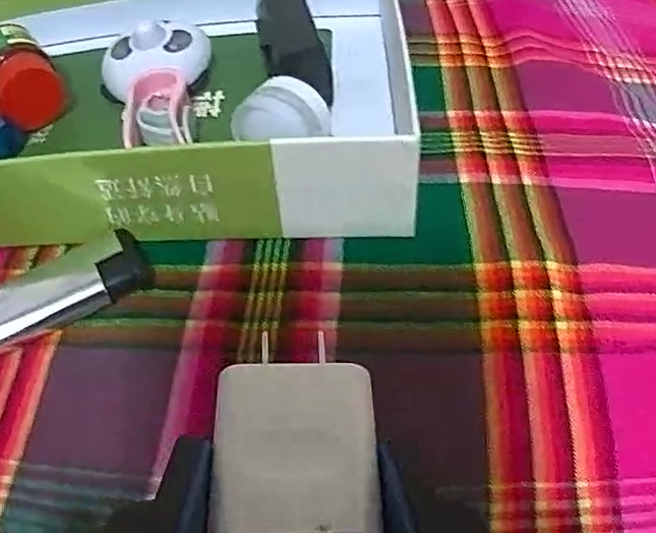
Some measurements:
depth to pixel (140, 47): 226 mm.
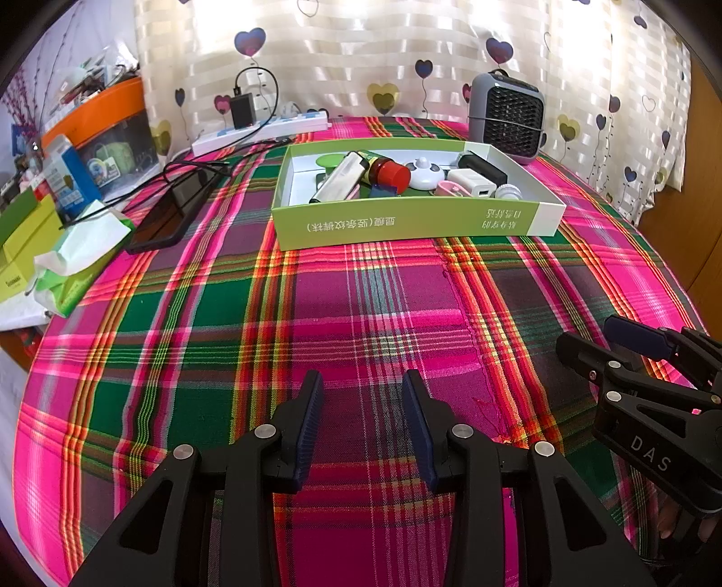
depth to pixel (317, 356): 136 mm.
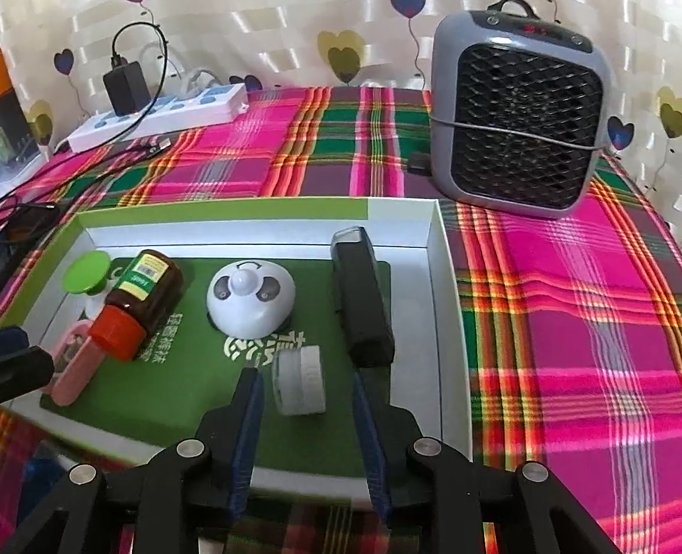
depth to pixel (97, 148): 370 mm.
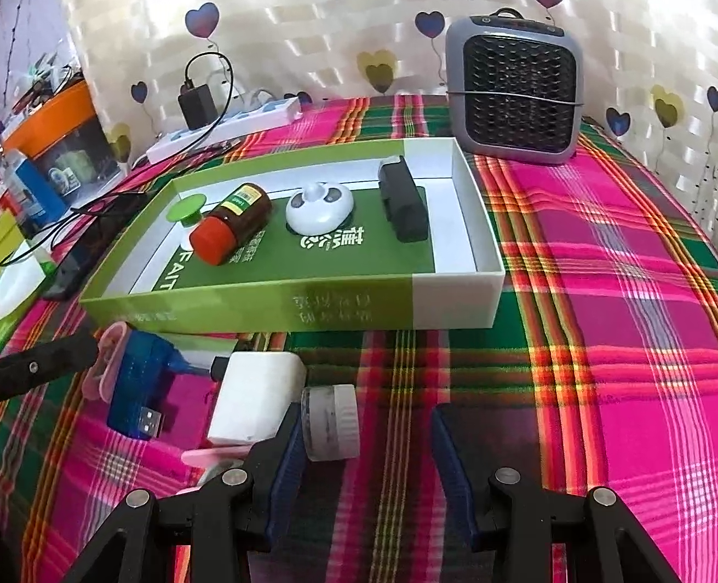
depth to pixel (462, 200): 209 mm.
